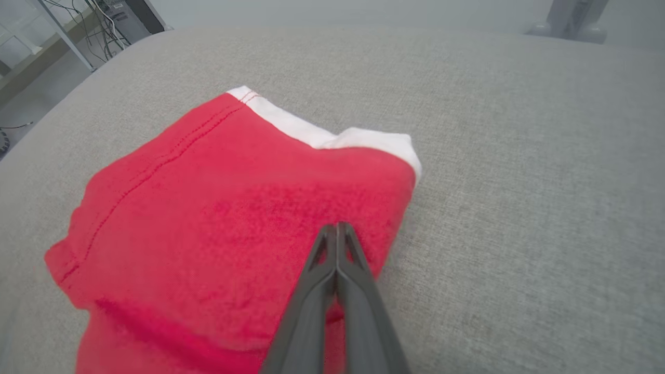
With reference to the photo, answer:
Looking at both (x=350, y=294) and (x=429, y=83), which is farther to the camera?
(x=429, y=83)

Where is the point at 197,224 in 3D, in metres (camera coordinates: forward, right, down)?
(0.131, -0.070, 0.008)

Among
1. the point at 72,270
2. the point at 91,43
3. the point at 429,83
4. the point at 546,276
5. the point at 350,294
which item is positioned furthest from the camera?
the point at 91,43

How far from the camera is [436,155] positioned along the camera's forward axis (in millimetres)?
161

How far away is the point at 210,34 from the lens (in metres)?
0.333

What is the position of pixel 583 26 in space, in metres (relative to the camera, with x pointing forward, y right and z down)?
(0.365, 0.382, -0.277)

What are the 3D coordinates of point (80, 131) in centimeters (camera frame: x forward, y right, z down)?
(28.3, -29.0, -8.8)

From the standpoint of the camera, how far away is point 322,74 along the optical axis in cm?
23.3

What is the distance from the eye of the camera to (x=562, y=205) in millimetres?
125

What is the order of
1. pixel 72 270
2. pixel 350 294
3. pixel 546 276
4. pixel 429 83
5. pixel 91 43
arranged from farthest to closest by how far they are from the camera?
pixel 91 43 → pixel 429 83 → pixel 72 270 → pixel 546 276 → pixel 350 294

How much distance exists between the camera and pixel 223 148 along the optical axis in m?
0.158

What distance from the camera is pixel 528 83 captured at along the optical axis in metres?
0.178

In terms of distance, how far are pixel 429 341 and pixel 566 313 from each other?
5.7 cm

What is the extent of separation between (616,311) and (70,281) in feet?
0.861

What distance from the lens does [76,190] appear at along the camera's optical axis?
0.735ft

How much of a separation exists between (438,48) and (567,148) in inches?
5.77

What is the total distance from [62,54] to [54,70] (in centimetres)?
14.0

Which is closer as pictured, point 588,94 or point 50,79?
point 588,94

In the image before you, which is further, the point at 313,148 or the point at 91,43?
the point at 91,43

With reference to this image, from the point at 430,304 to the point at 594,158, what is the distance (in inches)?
4.79

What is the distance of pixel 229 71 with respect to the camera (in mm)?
270

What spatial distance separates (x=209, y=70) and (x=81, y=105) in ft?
0.632

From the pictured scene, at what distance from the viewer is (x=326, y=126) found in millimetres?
195
